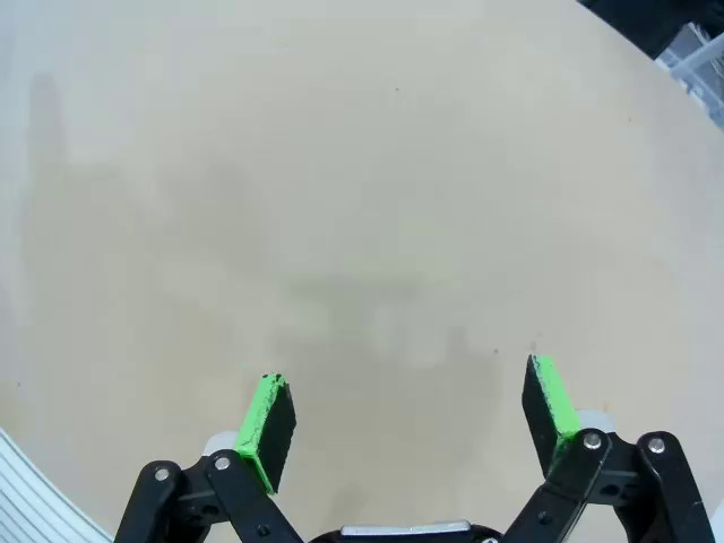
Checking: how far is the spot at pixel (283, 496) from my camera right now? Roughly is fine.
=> 235 millimetres.
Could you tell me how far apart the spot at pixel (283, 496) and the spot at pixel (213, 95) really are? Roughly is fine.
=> 275 millimetres.
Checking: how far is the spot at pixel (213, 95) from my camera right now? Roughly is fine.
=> 257 millimetres.
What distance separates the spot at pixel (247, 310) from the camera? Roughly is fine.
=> 245 millimetres.
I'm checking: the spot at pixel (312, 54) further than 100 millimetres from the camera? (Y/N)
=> Y.
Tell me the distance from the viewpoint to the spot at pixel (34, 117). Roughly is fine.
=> 249 millimetres.
